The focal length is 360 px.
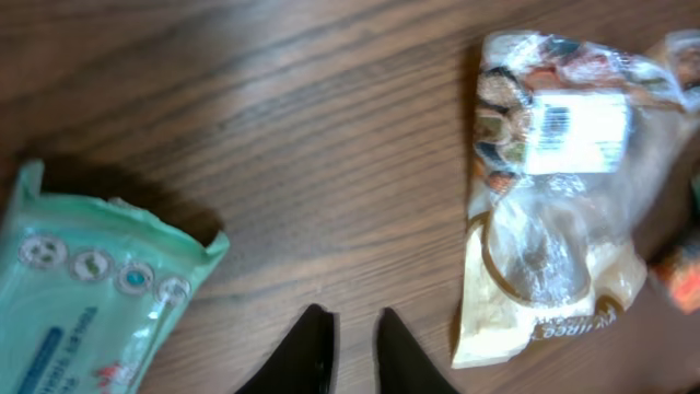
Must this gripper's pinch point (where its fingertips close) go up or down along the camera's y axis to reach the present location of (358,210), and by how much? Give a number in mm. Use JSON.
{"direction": "up", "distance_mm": 27}

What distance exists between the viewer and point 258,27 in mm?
144

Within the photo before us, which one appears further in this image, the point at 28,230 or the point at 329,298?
the point at 329,298

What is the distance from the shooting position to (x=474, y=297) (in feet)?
0.757

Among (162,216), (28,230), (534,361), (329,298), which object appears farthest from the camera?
(534,361)

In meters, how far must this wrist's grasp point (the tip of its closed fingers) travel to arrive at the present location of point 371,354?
0.150

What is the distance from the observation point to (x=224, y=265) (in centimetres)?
17.4

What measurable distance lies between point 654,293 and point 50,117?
18.15 inches

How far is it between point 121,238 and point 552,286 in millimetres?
229

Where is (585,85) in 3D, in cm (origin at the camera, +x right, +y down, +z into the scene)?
(11.2, -5.3, 16.7)

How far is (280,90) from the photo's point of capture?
0.155 metres

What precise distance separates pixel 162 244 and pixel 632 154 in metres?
0.232

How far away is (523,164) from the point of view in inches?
7.01

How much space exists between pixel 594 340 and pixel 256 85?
0.362 m

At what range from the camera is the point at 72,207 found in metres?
0.127

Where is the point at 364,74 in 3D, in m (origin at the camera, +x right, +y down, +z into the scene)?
(0.006, -0.057, 0.166)

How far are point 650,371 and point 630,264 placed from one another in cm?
24.4

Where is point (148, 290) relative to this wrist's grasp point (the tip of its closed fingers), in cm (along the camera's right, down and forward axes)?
(-8.1, 0.4, 4.7)

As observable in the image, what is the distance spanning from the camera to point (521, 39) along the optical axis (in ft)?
0.527

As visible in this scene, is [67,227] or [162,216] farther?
[162,216]

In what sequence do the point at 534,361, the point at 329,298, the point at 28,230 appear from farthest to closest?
the point at 534,361 > the point at 329,298 > the point at 28,230

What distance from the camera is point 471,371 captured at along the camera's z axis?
27.3cm

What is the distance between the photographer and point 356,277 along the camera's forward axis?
0.203 meters

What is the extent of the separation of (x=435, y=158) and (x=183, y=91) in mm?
127

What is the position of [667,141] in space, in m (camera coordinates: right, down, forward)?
(0.173, -0.031, 0.193)

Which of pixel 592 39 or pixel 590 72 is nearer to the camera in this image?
pixel 590 72

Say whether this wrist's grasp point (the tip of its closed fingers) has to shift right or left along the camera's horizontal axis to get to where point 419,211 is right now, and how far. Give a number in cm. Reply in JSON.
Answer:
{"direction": "right", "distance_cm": 4.0}
